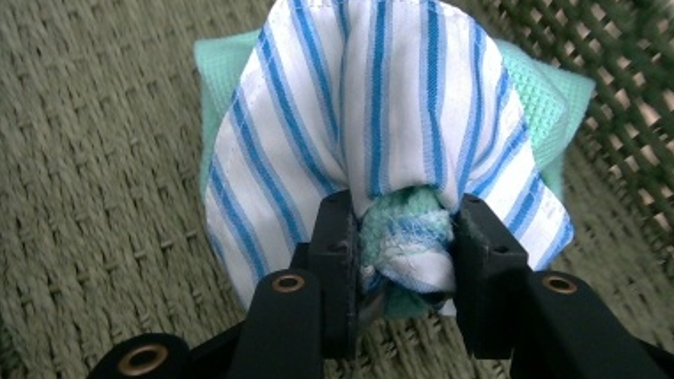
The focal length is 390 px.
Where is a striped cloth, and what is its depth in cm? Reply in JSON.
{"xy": [375, 110], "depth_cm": 9.0}
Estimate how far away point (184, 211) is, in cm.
16.0
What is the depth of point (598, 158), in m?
0.180
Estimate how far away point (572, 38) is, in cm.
16.5
